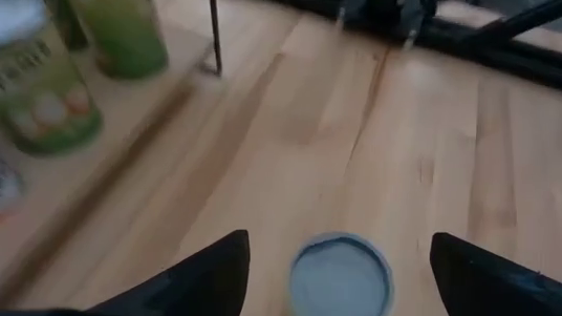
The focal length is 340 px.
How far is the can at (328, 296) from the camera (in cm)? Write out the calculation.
Actual size ~ 6.1 cm
Opposite edges: (288, 293), (391, 301)
Apparent size = sqrt((391 - 288)**2 + (301 - 293)**2) = 103 px
Distance from the camera = focal length * actual size / apparent size = 340 * 6.1 / 103 = 20.1 cm
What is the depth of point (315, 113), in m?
0.409
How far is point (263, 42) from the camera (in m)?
0.485
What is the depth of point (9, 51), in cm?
20.2
